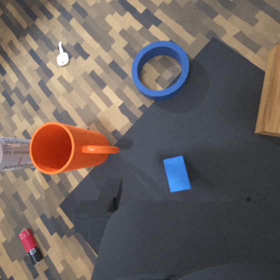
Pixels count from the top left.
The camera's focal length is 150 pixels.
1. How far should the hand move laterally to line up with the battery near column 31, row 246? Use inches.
Left: 9.5 inches
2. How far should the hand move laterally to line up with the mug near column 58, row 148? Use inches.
Left: 6.4 inches
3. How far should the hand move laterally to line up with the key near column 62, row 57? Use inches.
Left: 7.8 inches
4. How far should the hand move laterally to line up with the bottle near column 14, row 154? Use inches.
Left: 8.8 inches
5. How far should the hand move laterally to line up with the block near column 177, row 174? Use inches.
Right: 0.9 inches
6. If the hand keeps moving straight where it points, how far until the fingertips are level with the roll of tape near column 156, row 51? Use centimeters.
Around 17.4 centimeters
